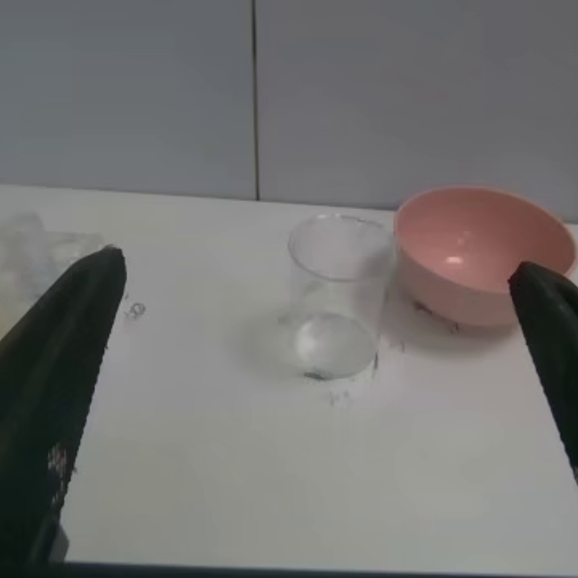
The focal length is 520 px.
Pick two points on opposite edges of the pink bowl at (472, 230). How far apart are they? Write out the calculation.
Real span ≈ 14.5 cm
Opposite edges: (400, 256), (575, 256)
Span in the image = 575 - 400 = 175 px
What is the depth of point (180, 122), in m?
0.549
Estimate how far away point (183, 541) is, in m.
0.322
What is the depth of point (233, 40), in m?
0.485
